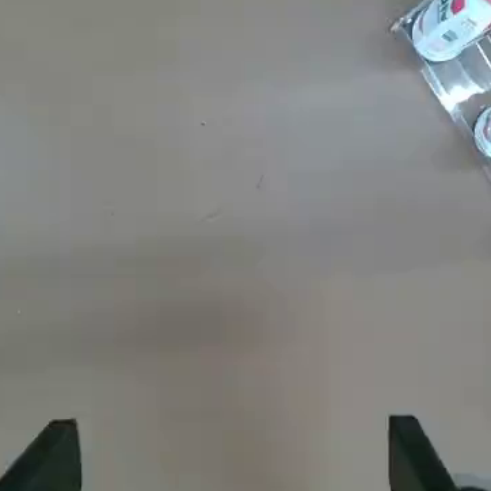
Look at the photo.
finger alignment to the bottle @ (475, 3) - right 18.9 centimetres / up 22.3 centimetres
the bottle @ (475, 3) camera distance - 45.6 centimetres
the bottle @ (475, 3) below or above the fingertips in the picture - above
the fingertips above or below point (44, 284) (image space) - below
